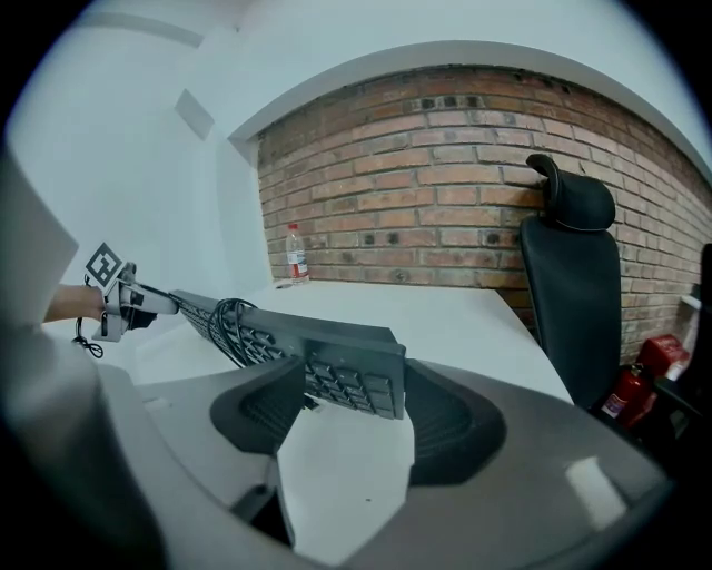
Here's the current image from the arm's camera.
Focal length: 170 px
The distance between the lens and point (303, 432) is 4.8 inches.
In the real scene, point (428, 318) and point (386, 164) are separated by 17.3 inches, point to point.
From the lens, point (458, 212) is about 15.7 inches away.
In the depth comparison of point (323, 232) and point (386, 164), the closer one is point (386, 164).
Of point (342, 210) and point (428, 318), the camera is closer to point (428, 318).
Looking through the camera, point (402, 244) is about 19.2 inches away.
